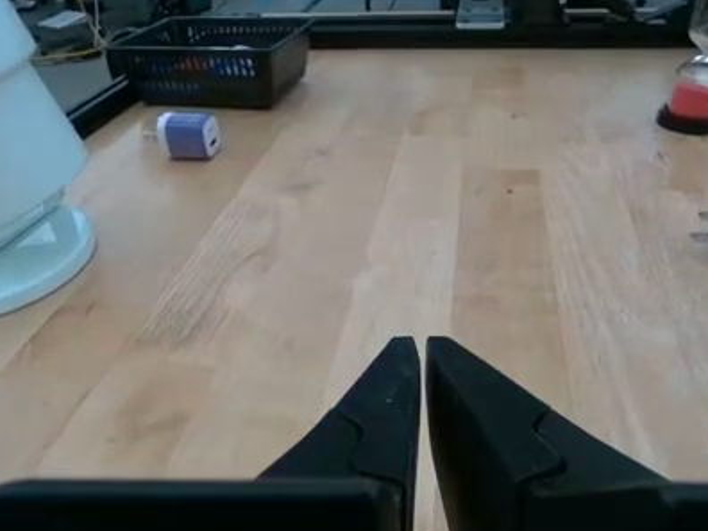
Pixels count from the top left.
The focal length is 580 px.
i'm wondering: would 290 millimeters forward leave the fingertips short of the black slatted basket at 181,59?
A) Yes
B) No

A

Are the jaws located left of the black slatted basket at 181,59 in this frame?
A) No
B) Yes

A

